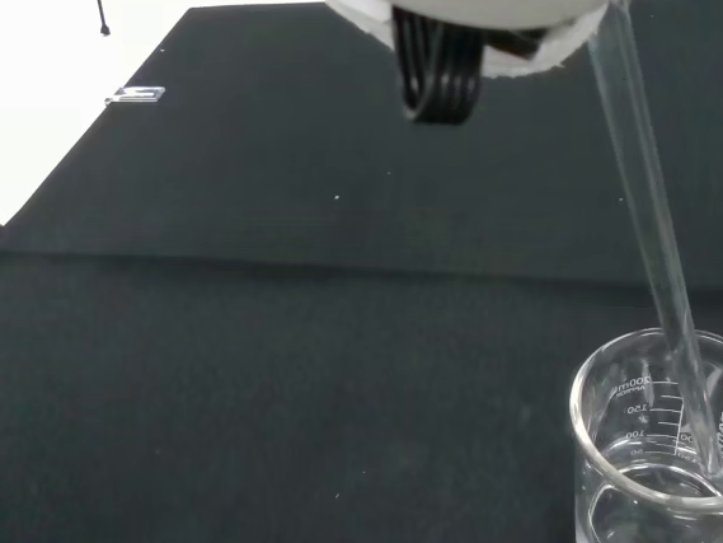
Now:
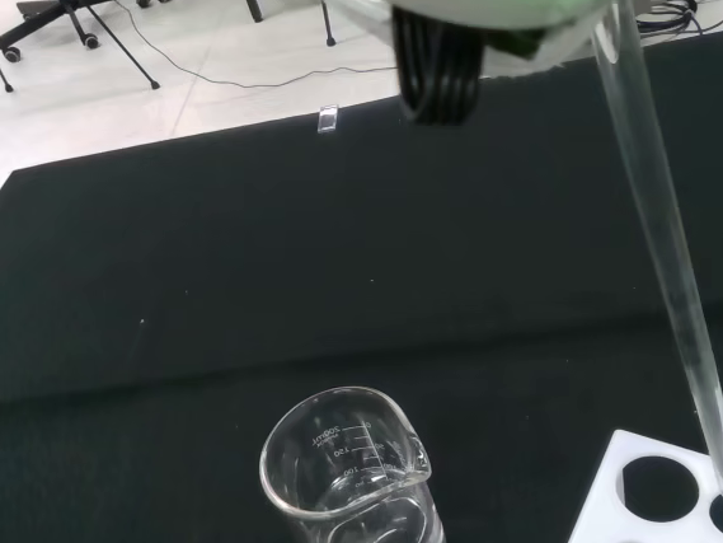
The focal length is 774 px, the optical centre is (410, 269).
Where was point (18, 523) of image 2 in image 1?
[190, 397]
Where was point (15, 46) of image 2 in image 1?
out of view
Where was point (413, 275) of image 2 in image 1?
[676, 203]
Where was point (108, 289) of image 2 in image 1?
[298, 152]
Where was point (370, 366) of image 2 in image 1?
[622, 303]
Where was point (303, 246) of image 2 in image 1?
[530, 144]
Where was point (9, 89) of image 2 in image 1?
out of view
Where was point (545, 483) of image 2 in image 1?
out of view
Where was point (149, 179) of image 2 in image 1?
[345, 40]
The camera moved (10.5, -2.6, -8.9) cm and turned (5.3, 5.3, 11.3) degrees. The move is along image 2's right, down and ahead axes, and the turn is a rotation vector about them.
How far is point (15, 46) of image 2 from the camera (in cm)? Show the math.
Same point in image 1: out of view, so can't triangulate
Depth ≈ 345.3 cm
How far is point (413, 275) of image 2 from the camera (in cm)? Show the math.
Same point in image 1: (676, 203)
Lens distortion: small
Without the rotation = (676, 203) rotated by (-5.3, -5.3, -11.3) degrees = (587, 233)
Parallax in x = 587 − 413 = 174 px
Pixels from centre = 587 − 410 = 177 px
Depth = (focal length × move right − pixels from centre × move ahead) ÷ parallax = (774 × 10.5 − 177 × (-8.9)) ÷ 174 = (8127 − (-1575.3)) ÷ 174 = 9702.3 ÷ 174 = 55.8 cm
